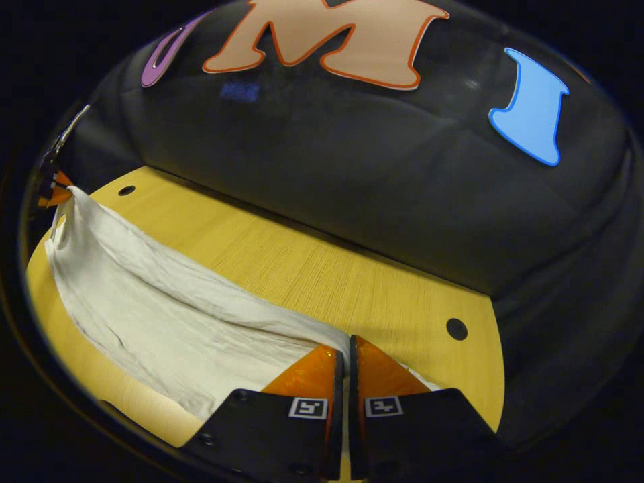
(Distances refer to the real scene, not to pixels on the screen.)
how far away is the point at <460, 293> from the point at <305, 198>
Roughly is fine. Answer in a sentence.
A straight line from the point at <305, 198> to the point at <460, 293> would be 40cm long.
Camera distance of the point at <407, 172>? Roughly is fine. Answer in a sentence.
The point at <407, 172> has a depth from the camera of 27cm.
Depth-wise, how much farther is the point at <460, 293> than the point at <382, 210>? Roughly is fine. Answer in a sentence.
The extra depth of the point at <460, 293> over the point at <382, 210> is 6cm.
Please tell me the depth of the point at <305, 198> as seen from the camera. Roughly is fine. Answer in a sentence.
Looking through the camera, the point at <305, 198> is about 36cm away.
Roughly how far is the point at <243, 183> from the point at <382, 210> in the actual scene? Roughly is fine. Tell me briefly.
The point at <243, 183> and the point at <382, 210> are 27cm apart.
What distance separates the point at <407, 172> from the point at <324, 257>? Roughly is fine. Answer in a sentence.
The distance from the point at <407, 172> to the point at <324, 257> is 23cm.
